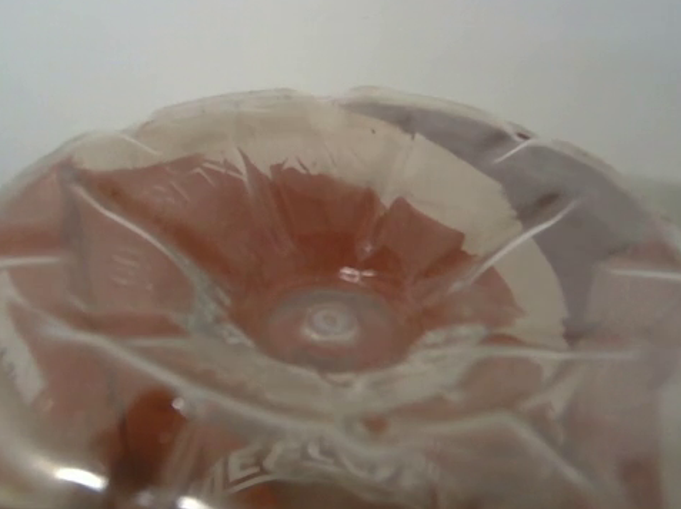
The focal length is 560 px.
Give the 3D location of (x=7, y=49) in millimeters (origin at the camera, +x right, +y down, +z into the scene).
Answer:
(-327, -202, 525)

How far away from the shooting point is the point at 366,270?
0.604 feet

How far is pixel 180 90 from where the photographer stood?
49.1 centimetres

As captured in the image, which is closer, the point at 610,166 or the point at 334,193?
the point at 334,193

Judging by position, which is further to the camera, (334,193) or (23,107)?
(23,107)

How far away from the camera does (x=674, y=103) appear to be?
14.23 inches

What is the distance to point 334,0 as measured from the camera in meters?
0.379

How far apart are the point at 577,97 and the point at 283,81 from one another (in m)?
0.218

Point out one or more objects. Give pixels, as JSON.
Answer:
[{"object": "brown-tinted bottle", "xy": [326, 334]}]

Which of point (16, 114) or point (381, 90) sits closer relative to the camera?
point (381, 90)

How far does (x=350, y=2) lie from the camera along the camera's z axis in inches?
14.82

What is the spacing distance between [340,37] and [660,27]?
0.201m

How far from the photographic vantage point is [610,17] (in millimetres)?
334

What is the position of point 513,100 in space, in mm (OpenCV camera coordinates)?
(121, -108, 396)

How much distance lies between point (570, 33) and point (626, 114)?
71 mm

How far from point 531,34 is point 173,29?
0.899 feet

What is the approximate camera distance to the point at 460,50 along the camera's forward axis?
379 millimetres

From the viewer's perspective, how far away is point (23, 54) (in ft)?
1.718
